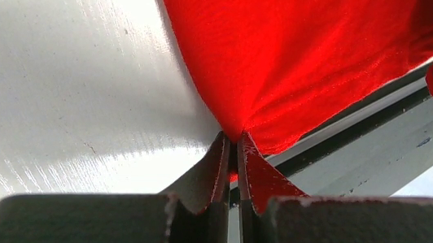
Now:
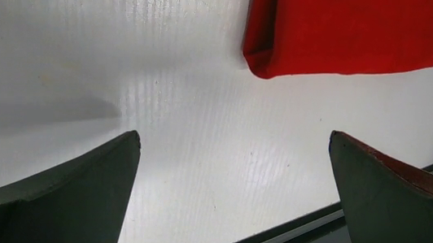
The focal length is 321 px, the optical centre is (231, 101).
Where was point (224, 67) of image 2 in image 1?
out of view
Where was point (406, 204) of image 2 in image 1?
on the gripper
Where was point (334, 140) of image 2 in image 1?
on the gripper
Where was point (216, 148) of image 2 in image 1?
out of view
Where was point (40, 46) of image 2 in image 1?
out of view
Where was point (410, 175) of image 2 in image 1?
on the gripper
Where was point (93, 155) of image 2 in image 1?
on the gripper
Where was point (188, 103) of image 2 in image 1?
out of view
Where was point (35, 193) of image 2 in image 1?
on the gripper
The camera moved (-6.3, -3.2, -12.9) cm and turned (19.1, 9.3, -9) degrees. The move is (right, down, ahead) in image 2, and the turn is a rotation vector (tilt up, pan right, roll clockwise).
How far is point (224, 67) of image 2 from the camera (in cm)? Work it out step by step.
Same point in image 1: out of view, so can't triangulate
Depth by eye ≈ 18.2 cm
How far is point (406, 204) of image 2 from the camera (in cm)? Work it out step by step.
Same point in image 1: it moves with the camera, so can't triangulate
Depth by eye ≈ 8.1 cm
